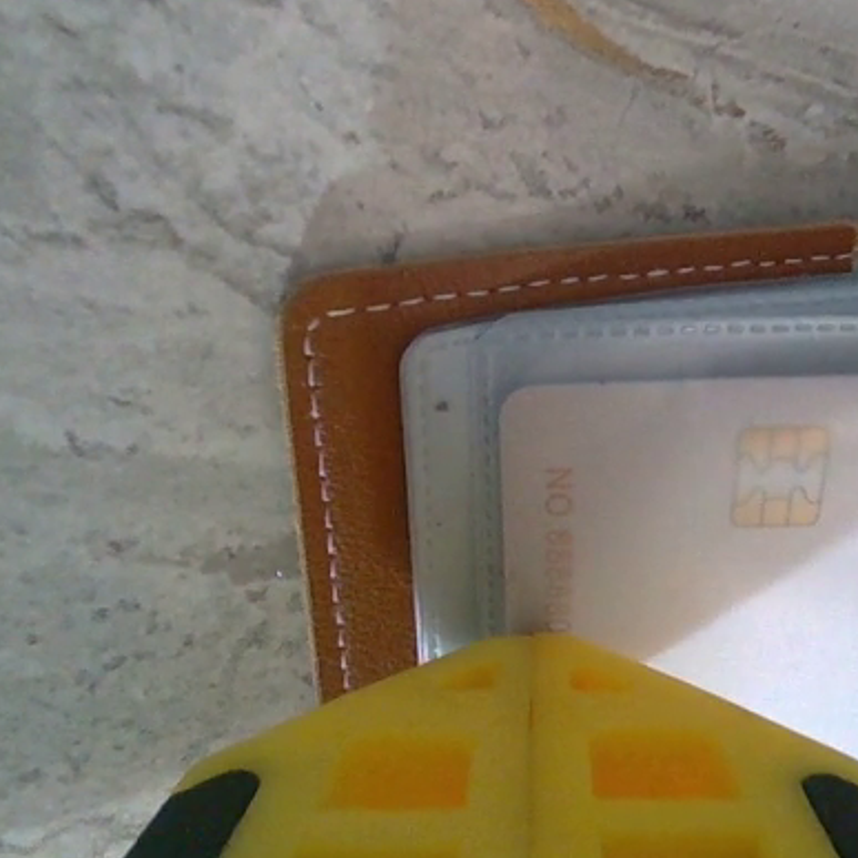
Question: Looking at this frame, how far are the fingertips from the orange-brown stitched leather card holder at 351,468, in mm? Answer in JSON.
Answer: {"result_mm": 32}

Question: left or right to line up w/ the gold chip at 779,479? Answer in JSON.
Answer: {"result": "right"}

